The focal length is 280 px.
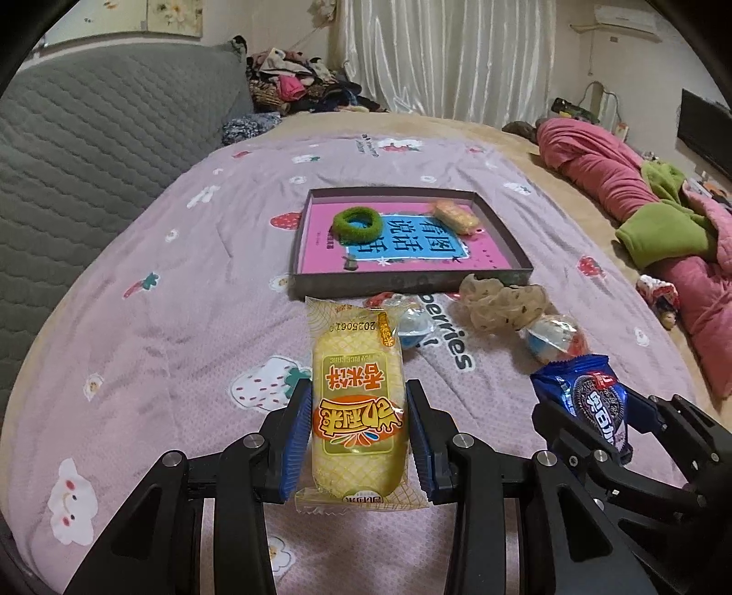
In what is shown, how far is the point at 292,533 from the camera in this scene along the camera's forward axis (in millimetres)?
150

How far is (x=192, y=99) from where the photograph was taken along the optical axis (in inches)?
27.45

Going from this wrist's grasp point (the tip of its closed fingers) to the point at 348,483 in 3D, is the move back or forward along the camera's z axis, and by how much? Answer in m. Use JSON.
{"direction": "back", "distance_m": 0.039}

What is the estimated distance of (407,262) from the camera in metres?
0.36

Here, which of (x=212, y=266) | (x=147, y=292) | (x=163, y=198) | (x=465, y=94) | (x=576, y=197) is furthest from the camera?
(x=465, y=94)

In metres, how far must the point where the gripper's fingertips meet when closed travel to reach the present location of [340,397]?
0.02

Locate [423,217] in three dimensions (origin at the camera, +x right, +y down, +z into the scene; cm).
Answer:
(10.2, -15.9, 44.4)

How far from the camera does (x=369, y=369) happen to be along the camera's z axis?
11.5 centimetres

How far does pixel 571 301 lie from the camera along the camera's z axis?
308mm

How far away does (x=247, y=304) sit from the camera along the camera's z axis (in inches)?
12.01

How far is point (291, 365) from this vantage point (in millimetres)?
249

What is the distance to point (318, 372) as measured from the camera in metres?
0.12

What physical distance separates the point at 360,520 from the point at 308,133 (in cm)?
115.1

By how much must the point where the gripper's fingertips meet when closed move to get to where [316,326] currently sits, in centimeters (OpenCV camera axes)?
(-2.1, -2.9, -0.1)

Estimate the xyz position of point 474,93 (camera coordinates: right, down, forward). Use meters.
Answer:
(1.073, -2.089, 1.918)

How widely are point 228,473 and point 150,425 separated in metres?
0.22

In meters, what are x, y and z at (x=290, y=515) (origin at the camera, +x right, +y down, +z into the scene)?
(-0.051, 0.143, 0.159)

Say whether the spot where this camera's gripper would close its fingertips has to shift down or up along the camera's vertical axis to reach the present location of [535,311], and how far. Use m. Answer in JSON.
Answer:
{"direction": "up", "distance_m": 0.037}

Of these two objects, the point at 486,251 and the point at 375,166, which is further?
the point at 375,166

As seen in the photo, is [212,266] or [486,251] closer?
[212,266]

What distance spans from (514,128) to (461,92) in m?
1.06

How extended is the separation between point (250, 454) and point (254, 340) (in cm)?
21.1

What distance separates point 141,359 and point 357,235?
31.9cm

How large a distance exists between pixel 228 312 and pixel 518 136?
6.148ft

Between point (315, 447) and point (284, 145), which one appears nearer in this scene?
point (315, 447)

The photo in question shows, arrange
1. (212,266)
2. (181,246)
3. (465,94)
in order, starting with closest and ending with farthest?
(212,266)
(181,246)
(465,94)

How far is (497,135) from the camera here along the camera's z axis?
1.12 metres
